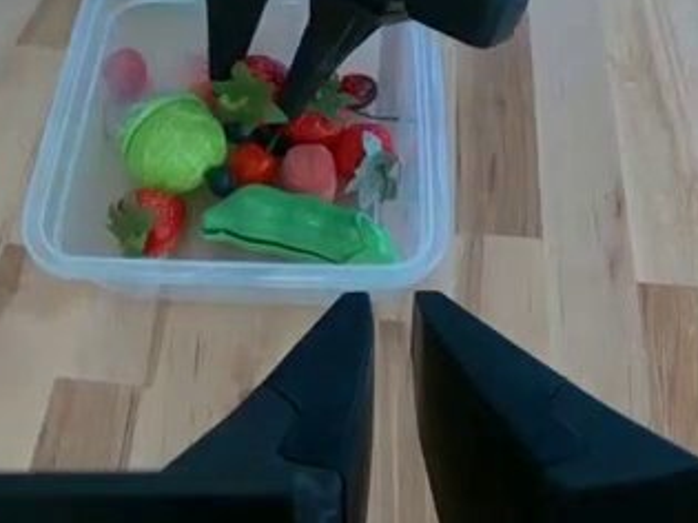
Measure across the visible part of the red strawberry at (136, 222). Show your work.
Real span ≈ 3.6 cm
Edge pixels: (109, 222), (185, 222)
Span in the image = 185 - 109 = 76 px
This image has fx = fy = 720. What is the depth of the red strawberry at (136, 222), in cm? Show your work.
Distance = focal length · real span / span in the image = 720 · 3.6 / 76 = 34.1 cm
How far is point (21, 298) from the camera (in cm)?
33.7
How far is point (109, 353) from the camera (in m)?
0.325
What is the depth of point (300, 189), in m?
0.346
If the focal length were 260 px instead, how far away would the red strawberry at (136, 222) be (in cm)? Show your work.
Distance = focal length · real span / span in the image = 260 · 3.6 / 76 = 12.3 cm
